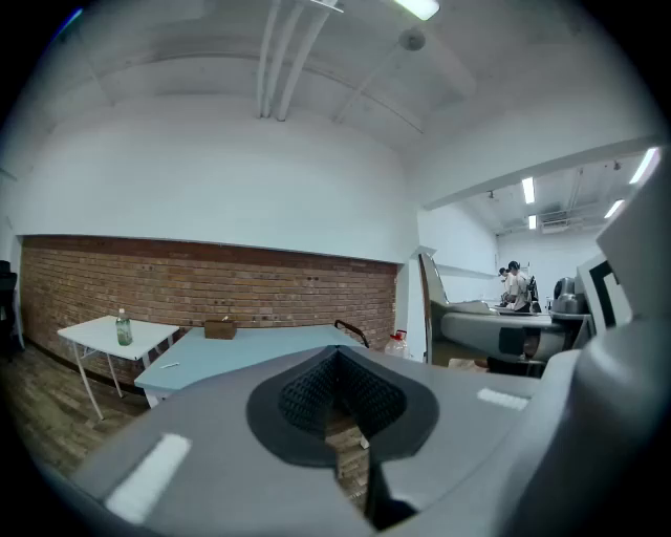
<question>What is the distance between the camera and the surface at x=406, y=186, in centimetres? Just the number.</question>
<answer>193.0</answer>
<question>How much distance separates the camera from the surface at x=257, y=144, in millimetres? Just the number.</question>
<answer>1119</answer>
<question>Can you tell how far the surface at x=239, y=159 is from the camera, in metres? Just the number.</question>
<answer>1.056</answer>
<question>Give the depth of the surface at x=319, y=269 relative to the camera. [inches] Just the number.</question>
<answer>57.8</answer>
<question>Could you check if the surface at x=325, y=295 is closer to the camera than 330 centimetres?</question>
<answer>Yes.</answer>
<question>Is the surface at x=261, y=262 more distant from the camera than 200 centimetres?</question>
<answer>No.</answer>
